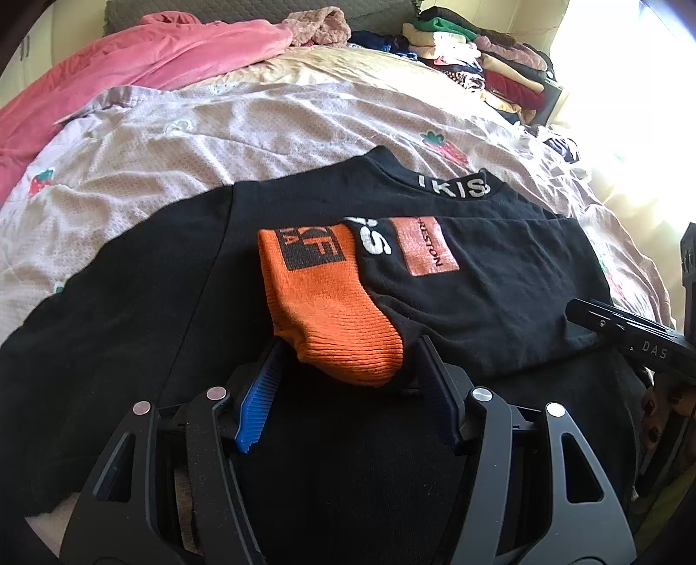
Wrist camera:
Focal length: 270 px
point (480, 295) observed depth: 6.2 inches
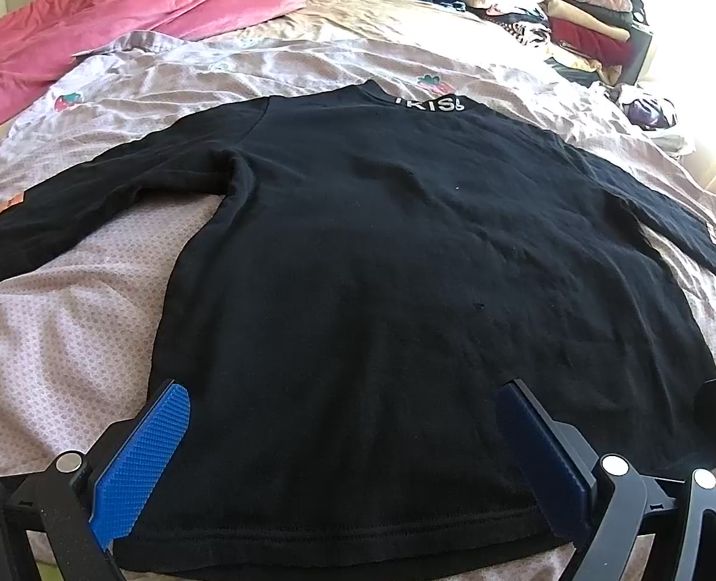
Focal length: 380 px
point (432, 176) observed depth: 12.5 inches
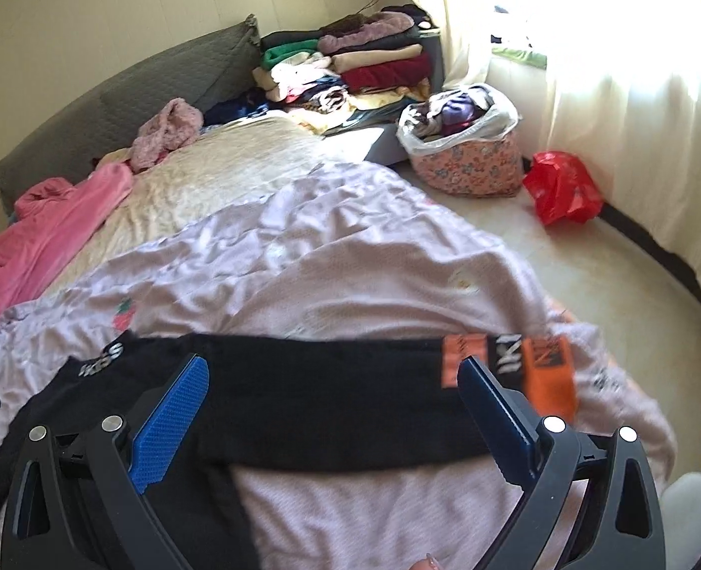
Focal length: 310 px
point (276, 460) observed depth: 8.7 inches
